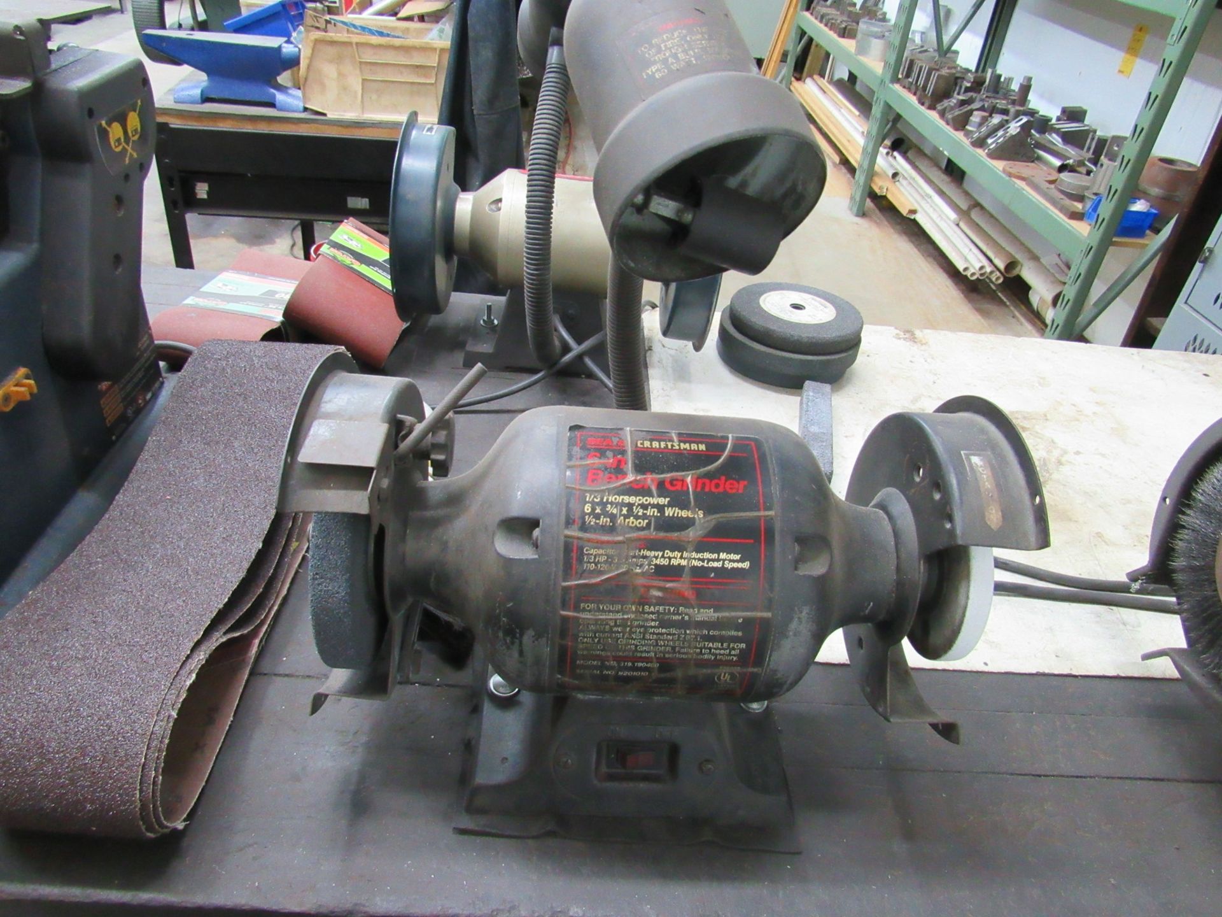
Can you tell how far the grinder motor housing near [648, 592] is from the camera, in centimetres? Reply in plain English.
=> From the viewpoint of this photo, the grinder motor housing near [648, 592] is 44.4 cm away.
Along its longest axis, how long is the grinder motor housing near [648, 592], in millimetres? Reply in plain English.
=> The longest measurement of the grinder motor housing near [648, 592] is around 340 mm.
